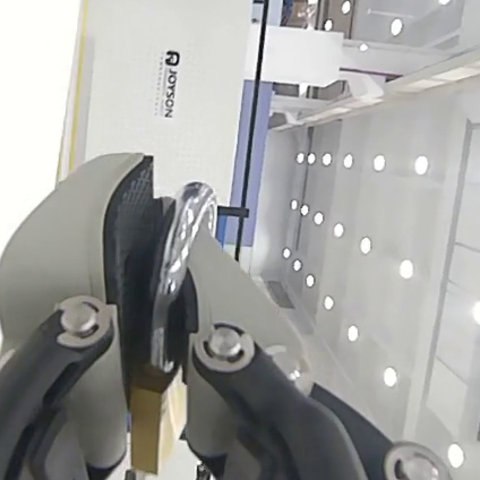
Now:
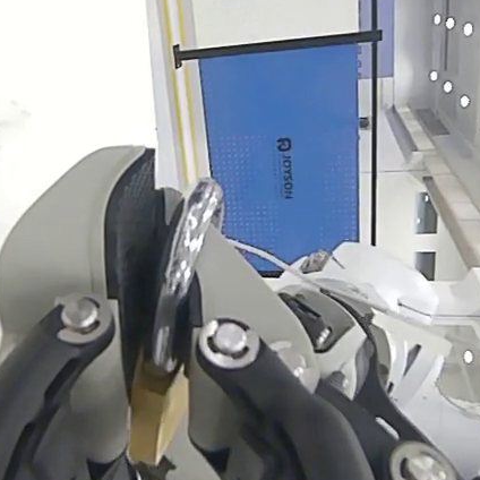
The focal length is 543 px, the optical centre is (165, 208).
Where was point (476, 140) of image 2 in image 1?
[316, 318]
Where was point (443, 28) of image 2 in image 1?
[298, 214]
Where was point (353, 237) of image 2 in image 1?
hidden
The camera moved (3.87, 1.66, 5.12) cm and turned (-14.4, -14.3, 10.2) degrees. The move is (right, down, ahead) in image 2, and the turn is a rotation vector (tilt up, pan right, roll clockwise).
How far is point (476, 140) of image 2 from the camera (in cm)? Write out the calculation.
In image 1: (316, 318)
Lens distortion: small
Without the rotation = (316, 318) rotated by (14.4, 14.3, -10.2) degrees = (480, 140)
Parallax in x = 480 - 476 = 4 px, too small to triangulate
Estimated depth: about 759.8 cm
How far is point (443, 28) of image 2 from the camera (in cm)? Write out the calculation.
In image 1: (298, 214)
Lens distortion: small
Without the rotation = (298, 214) rotated by (14.4, 14.3, -10.2) degrees = (448, 27)
Parallax in x = 448 - 443 = 5 px, too small to triangulate
Estimated depth: about 728.1 cm
